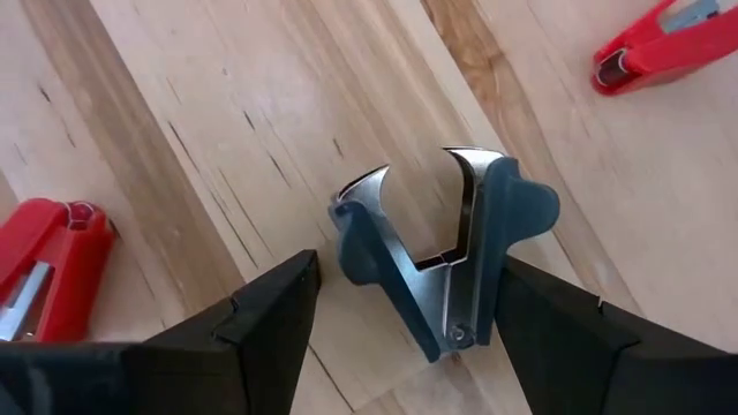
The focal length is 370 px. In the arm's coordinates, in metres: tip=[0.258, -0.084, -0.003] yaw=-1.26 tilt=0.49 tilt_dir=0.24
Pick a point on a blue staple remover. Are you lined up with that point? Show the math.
Blue staple remover: at (444, 268)
Going straight down, the gripper lands at: (406, 276)
Error right in the picture ≈ 0.008 m
Error up in the picture ≈ 0.003 m
Picture right, in the arm's axes = (cos(yaw), sin(yaw)) = (cos(-1.26), sin(-1.26)) = (0.306, -0.952)
Picture up, in the arm's axes = (-sin(yaw), cos(yaw)) = (0.952, 0.306)
Move = error right × picture right + error up × picture up = 0.008 × (0.306, -0.952) + 0.003 × (0.952, 0.306) = (0.005, -0.007) m
Target = tip + move = (0.258, -0.084) + (0.005, -0.007) = (0.263, -0.091) m
Distance to move = √(0.005² + (-0.007)²) = 0.009 m
Lined up (within 0.02 m)? 0.009 < 0.02, so yes
